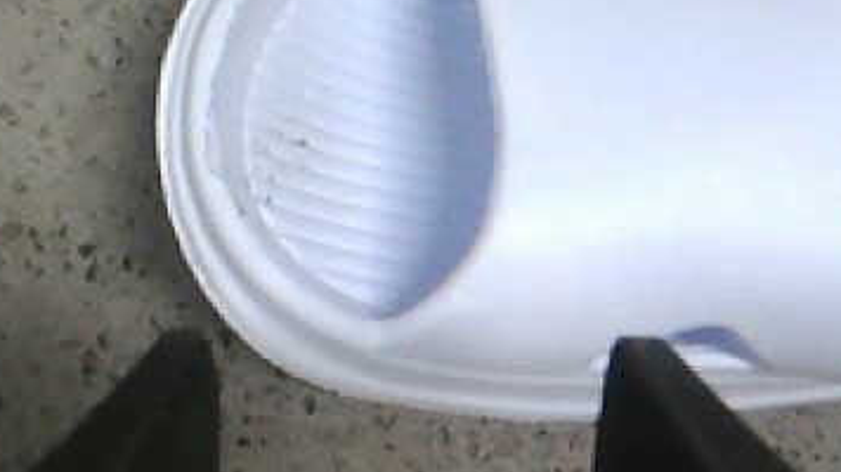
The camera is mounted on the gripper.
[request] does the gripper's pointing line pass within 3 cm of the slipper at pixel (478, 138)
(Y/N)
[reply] Y.
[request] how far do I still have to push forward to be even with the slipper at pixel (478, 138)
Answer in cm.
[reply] 7.7 cm.
